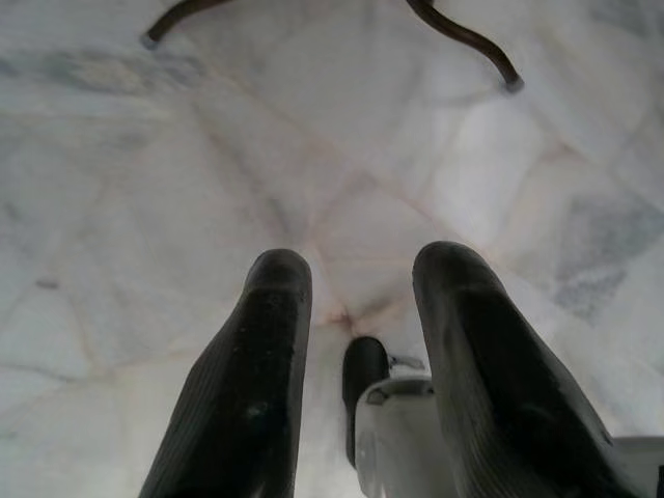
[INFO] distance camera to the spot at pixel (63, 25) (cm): 74.6
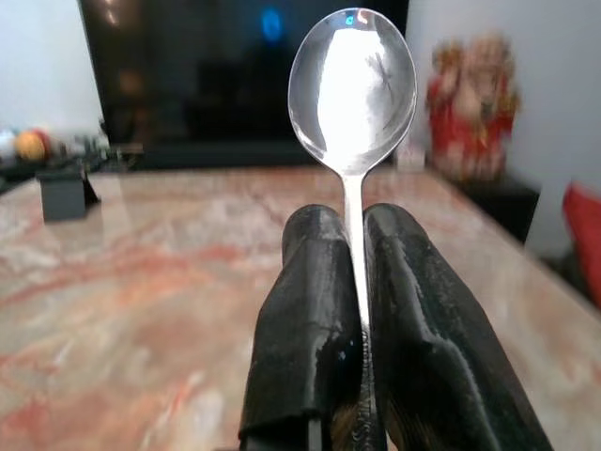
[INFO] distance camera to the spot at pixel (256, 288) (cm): 42.9
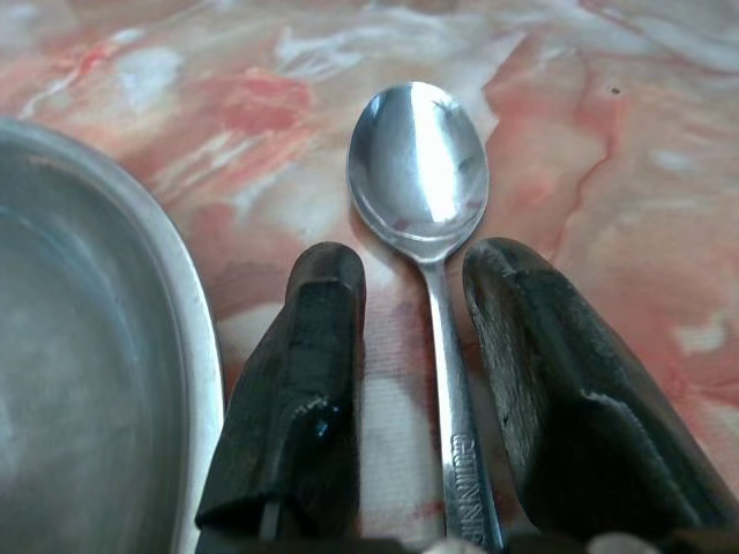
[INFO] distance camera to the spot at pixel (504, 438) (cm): 7.6
